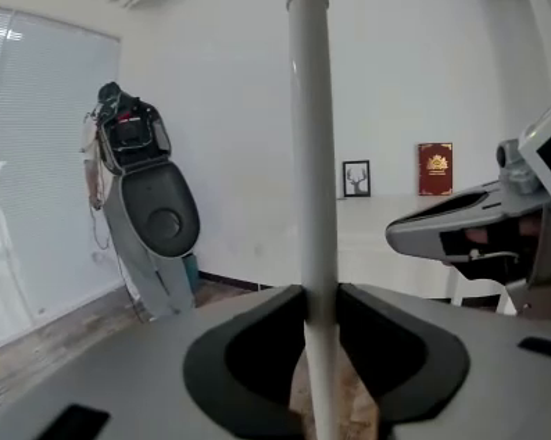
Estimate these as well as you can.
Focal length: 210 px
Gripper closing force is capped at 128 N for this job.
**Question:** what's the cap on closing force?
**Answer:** 128 N

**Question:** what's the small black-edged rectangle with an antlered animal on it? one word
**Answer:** Picture

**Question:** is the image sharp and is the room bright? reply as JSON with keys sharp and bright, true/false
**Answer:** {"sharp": false, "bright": true}

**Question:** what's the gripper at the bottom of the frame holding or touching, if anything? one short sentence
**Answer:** It has a white pole between its black fingers.

**Question:** Find the real distance, not the image one, between the spot at pixel column 211, row 132 and the spot at pixel column 256, row 75. Use mm. Digits only.
**Answer:** 534

**Question:** Find the distance between the spot at pixel column 437, row 45 and the white broom handle at pixel column 310, row 139. Use mm. Digits only.
**Answer:** 1301

